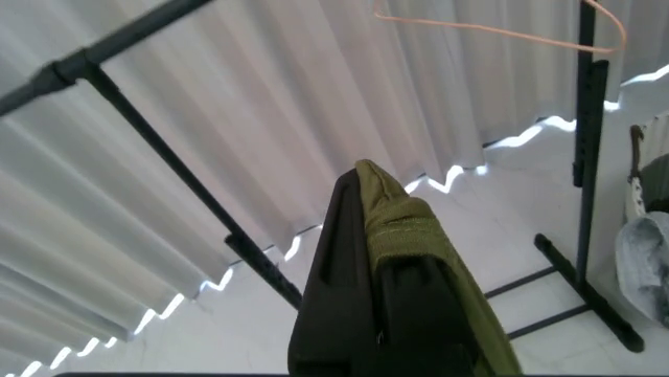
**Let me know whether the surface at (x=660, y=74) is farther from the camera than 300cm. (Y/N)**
N.

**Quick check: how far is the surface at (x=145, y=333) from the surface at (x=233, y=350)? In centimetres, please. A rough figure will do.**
About 61cm.

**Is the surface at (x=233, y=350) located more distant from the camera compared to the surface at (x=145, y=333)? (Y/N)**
N.

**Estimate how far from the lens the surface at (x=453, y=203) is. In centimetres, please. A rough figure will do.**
About 143cm.

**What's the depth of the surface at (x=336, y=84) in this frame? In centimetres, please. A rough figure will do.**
About 123cm.

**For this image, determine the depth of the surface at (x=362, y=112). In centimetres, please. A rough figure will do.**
About 131cm.

